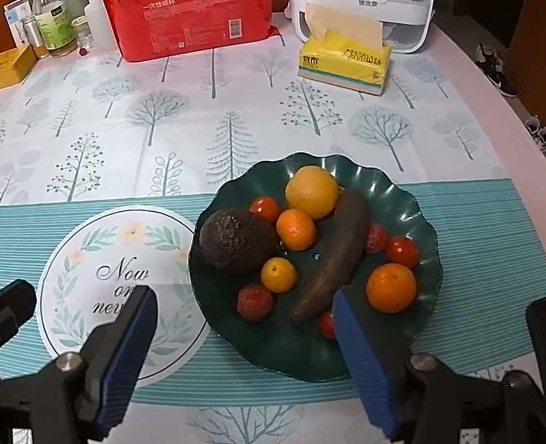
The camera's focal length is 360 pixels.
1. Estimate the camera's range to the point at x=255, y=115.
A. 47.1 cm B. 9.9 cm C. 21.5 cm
A
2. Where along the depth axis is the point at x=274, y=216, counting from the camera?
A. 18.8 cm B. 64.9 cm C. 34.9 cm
C
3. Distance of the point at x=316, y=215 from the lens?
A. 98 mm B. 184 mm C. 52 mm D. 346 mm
D
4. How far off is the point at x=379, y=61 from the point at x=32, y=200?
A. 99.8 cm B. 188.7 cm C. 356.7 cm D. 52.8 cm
D
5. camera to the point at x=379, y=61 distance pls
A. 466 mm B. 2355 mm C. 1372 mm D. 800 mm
A
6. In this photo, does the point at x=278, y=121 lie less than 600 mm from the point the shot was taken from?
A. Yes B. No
A
